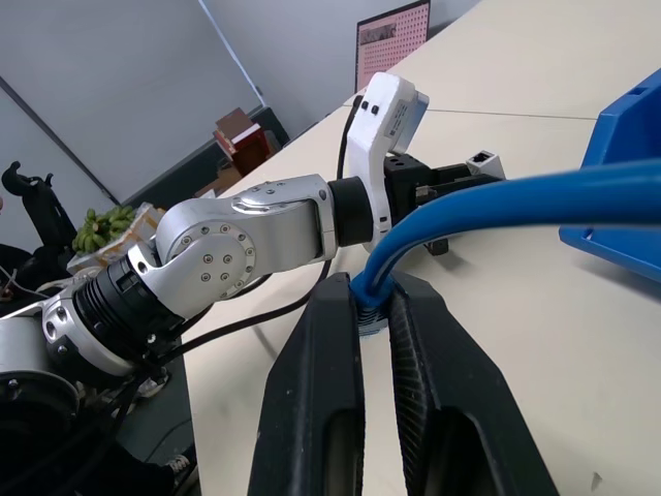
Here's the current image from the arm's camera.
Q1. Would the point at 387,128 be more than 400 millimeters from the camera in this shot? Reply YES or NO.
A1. NO.

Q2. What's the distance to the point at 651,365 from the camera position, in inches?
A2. 6.8 inches.

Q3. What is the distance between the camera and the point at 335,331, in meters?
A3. It's about 0.072 meters away.

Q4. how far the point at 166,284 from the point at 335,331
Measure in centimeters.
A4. Somewhere around 17.8 centimeters.

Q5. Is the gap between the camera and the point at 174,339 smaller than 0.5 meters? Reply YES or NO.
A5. YES.

